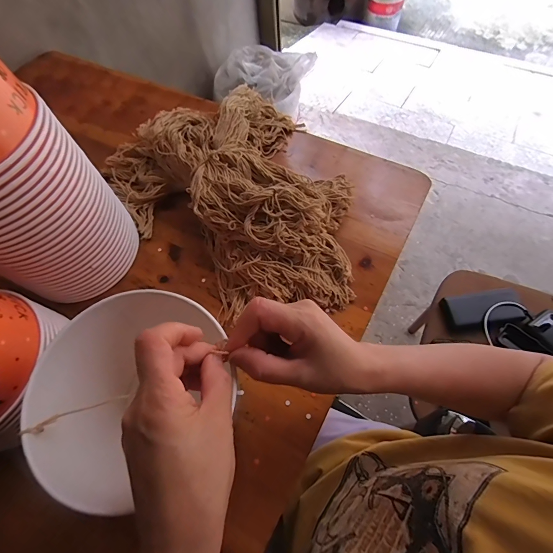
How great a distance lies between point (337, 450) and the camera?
466 millimetres

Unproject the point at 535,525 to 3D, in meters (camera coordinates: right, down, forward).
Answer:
(0.155, 0.148, 0.192)

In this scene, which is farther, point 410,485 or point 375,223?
point 375,223

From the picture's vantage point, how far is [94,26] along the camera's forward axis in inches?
30.79

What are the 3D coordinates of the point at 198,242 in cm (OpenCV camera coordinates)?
(-11.1, -4.9, 46.1)

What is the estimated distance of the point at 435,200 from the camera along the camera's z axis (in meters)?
1.291

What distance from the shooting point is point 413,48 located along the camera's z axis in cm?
211.6

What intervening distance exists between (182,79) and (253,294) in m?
1.006

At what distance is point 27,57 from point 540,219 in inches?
65.52

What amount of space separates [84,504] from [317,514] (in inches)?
11.41

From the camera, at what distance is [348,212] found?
1.532ft

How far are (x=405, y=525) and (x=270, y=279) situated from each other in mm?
263

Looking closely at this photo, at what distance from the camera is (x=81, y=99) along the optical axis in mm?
629

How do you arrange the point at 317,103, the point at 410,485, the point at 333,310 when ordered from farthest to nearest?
the point at 317,103
the point at 333,310
the point at 410,485

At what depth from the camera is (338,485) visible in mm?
411

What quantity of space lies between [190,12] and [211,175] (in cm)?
91.0

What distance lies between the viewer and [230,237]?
417mm

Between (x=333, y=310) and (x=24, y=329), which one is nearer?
(x=24, y=329)

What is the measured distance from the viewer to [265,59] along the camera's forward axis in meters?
1.082

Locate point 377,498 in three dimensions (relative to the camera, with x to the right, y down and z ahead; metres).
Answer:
(0.095, 0.210, 0.304)

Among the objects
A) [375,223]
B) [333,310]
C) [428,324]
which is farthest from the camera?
[428,324]

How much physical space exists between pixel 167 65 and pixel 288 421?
1.103 meters

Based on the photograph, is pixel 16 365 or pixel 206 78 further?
pixel 206 78
